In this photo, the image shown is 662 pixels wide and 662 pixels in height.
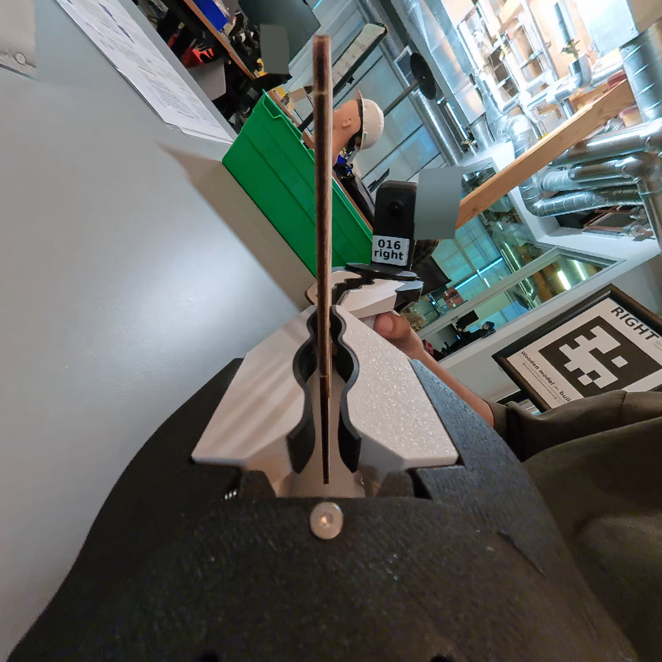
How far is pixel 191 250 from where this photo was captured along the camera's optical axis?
0.705 feet

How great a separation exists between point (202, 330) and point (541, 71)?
5156 mm

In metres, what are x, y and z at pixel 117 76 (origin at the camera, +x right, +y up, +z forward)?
(-0.217, 0.258, 0.281)

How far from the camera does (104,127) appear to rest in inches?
8.45

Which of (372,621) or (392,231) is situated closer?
(372,621)

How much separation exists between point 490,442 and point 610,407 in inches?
15.66

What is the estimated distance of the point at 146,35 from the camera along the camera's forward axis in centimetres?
44.4

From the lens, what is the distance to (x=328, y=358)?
0.11m

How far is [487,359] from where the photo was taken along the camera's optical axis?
9.395 feet

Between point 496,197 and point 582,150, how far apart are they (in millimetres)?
681

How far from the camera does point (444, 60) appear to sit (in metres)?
3.94

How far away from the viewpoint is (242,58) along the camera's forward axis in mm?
2710

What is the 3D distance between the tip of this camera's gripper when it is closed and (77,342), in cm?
11.3

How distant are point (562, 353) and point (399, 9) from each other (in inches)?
219.20

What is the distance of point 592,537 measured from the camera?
0.787 feet

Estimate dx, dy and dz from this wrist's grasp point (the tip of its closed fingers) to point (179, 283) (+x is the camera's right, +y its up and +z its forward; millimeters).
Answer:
(-100, 17, 30)

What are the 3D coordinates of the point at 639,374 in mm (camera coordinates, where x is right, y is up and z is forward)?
(659, -93, 595)

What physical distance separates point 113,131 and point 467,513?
0.33 m

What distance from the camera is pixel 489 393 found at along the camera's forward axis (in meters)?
2.92

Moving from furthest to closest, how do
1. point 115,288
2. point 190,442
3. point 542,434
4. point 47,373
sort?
1. point 542,434
2. point 115,288
3. point 47,373
4. point 190,442

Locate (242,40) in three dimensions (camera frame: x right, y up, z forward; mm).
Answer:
(-854, 2806, 2683)

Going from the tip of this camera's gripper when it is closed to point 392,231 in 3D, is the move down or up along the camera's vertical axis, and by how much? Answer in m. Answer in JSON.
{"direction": "up", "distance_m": 0.087}

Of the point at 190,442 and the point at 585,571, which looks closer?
the point at 190,442

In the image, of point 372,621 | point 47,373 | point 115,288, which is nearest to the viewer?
point 372,621

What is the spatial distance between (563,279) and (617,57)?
240.0cm

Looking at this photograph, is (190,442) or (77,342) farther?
(77,342)

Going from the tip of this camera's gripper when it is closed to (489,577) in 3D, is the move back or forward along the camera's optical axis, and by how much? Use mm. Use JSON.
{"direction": "back", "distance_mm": 109}
